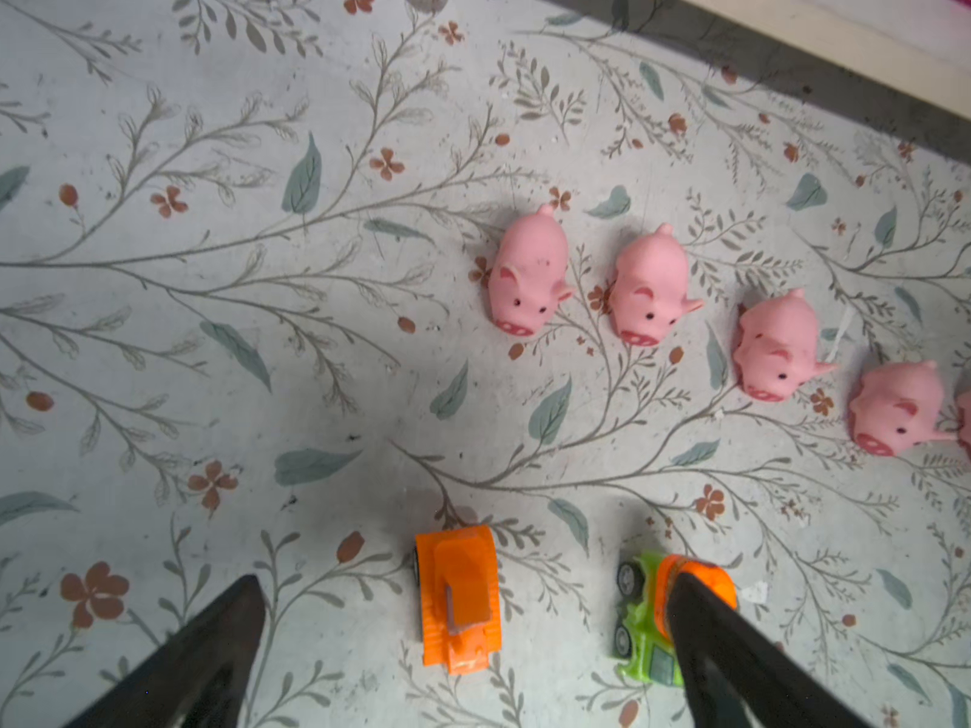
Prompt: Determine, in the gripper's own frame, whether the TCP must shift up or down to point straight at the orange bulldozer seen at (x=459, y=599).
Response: In the gripper frame, pointing straight at the orange bulldozer seen at (x=459, y=599) requires the gripper to move down.

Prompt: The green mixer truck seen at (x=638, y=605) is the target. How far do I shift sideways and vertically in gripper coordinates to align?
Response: Move the gripper 71 mm to the right and 68 mm down.

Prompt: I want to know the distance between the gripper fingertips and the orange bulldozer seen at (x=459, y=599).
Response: My estimate: 41 mm.

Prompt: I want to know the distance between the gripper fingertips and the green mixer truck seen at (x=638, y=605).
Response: My estimate: 108 mm.

